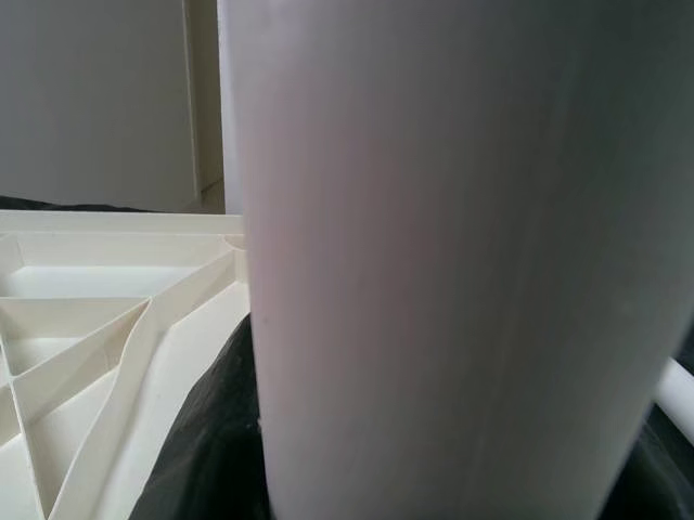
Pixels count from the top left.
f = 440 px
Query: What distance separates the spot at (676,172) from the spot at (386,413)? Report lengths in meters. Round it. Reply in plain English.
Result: Straight-line distance, the spot at (676,172) to the spot at (386,413): 0.04 m.
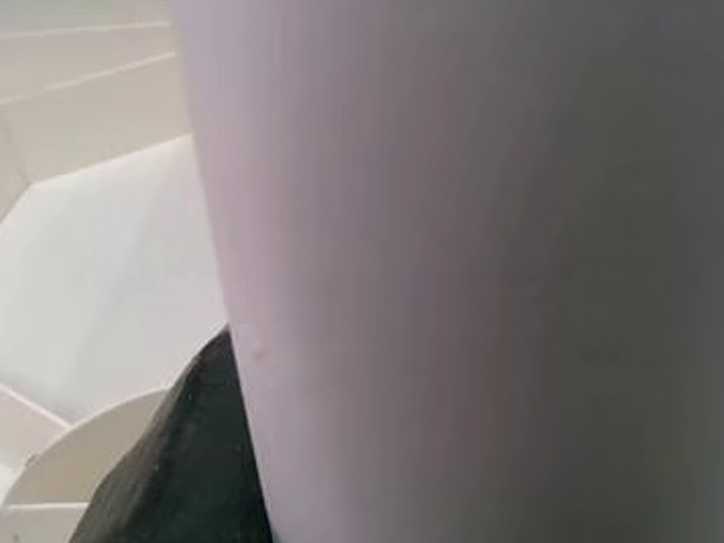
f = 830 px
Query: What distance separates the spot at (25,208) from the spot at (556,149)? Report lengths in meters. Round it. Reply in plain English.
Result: Straight-line distance, the spot at (25,208) to the spot at (556,149): 0.32 m.
